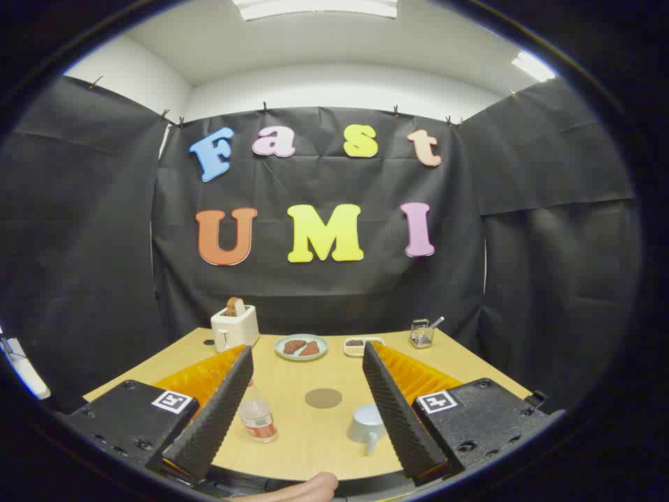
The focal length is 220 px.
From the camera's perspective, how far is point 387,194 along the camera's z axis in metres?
1.058

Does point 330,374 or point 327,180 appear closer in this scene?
point 330,374

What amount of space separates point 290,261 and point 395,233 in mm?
509

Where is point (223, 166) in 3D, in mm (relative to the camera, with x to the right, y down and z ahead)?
(-562, -508, 984)

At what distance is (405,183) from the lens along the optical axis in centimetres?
106.6

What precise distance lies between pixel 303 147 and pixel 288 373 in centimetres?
114.9

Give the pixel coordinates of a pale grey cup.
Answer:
(368, 424)

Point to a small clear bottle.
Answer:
(258, 415)

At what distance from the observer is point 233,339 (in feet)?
2.173

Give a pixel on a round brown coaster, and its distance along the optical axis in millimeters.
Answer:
(323, 398), 464 millimeters

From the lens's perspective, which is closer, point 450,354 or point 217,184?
point 450,354

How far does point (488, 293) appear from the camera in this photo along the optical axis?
988 millimetres

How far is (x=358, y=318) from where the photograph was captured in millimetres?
1001

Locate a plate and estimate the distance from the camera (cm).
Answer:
[302,346], 77.2 cm

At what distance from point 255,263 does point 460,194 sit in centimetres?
114.1

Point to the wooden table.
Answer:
(302,446)

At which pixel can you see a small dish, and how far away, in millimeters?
(356,344), 799 millimeters

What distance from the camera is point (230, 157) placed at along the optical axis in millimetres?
991

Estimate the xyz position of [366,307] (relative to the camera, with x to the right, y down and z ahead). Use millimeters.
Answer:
(151, 300, 1007)

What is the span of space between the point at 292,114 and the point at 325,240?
85.8 cm

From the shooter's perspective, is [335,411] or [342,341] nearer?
[335,411]

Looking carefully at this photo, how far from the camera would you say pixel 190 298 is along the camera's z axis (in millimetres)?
914

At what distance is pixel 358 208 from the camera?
1.047m
